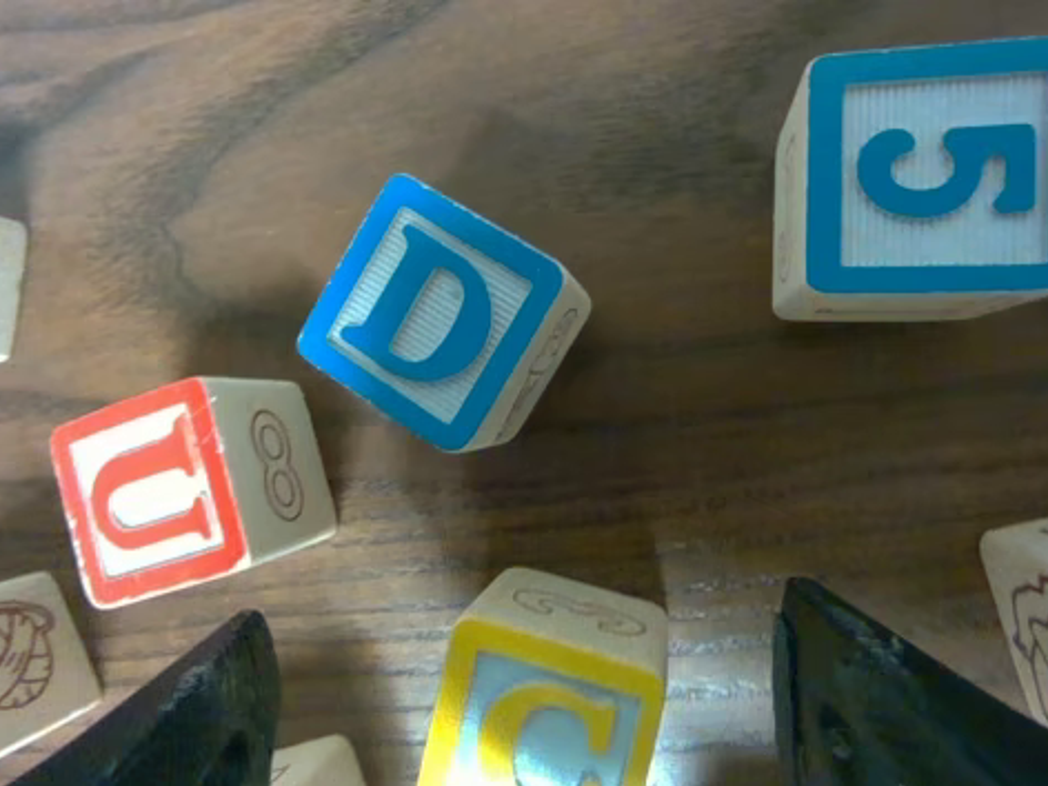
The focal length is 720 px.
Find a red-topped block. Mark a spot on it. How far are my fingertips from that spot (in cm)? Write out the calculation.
Where the fingertips would meet: pixel (504, 660), depth ≈ 9.5 cm
Red-topped block: pixel (194, 489), depth ≈ 10.8 cm
Forward = object depth - fingertip depth = 10.8 - 9.5 = 1.3 cm
Right of the fingertips ≈ -4.7 cm
Down from the fingertips ≈ -2.1 cm
Straight-line distance = √(forward² + right² + down²) = √(1.3² + (-4.7)² + (-2.1)²) = 5.3 cm
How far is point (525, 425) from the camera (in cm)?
12.8
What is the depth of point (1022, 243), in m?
0.084
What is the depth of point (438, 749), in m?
0.099
